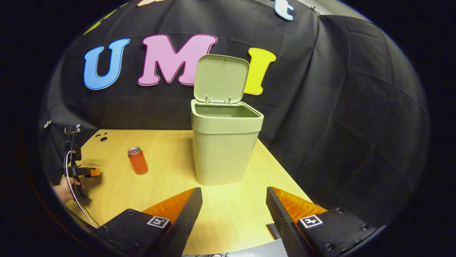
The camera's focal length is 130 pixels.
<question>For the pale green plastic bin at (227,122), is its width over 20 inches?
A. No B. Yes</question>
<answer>A. No</answer>
